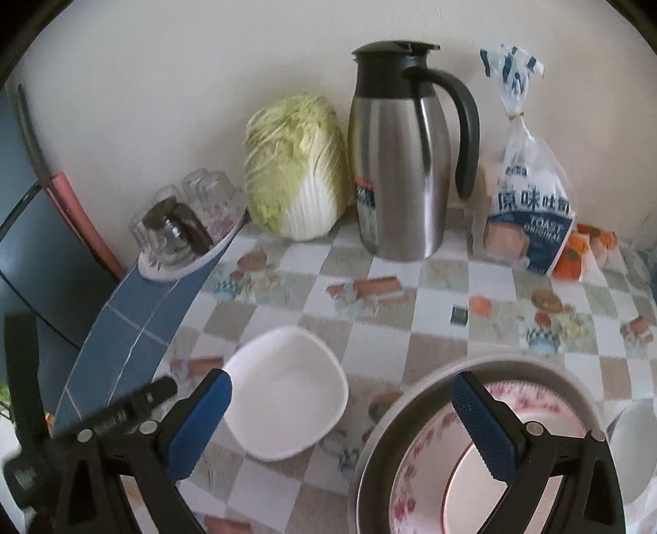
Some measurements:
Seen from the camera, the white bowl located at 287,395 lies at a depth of 0.249 metres.
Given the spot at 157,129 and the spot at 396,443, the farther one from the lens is the spot at 157,129.
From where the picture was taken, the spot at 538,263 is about 0.274 metres away.
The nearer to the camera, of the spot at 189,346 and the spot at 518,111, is the spot at 518,111.
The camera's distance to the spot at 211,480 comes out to 0.189 metres.
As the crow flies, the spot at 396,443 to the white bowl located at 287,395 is 0.133 metres.
